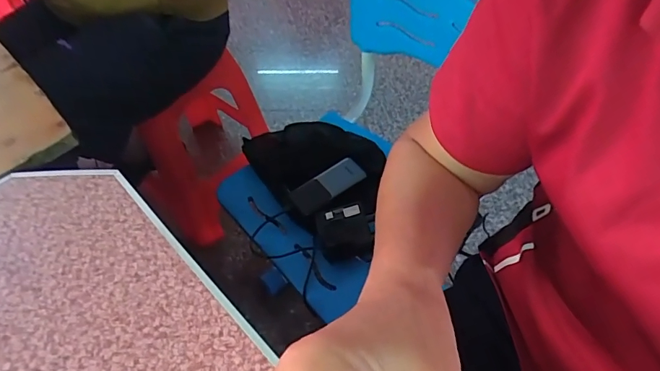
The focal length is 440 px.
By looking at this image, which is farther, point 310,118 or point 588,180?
point 310,118

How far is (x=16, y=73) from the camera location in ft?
1.60

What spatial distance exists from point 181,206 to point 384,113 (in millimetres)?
704

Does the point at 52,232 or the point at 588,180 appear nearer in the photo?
the point at 588,180

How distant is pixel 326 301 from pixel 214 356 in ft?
1.31

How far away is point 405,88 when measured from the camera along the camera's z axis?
58.66 inches

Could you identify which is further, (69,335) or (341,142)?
(341,142)

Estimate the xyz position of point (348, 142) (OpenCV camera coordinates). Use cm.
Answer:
(3.4, -8.0, 82.0)

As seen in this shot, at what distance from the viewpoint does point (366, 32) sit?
746 millimetres

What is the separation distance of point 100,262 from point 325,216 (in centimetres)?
40.6

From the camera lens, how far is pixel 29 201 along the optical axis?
369 millimetres

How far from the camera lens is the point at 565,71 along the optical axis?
0.23 metres

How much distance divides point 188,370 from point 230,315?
0.04 m

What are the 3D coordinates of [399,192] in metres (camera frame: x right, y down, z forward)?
(0.050, 0.005, 0.317)

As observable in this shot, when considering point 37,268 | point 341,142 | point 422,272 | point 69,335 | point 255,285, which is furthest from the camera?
point 255,285

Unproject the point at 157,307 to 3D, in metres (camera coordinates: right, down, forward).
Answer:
(-0.118, 0.083, 0.300)

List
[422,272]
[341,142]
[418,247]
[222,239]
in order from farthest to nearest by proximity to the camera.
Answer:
[222,239]
[341,142]
[418,247]
[422,272]

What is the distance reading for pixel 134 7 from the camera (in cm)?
81.0

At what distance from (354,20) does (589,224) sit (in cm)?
57.2

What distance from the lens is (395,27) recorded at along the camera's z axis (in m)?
0.72

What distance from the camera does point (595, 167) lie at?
0.784 ft

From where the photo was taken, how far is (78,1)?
79.2 centimetres

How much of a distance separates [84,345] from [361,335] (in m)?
0.22
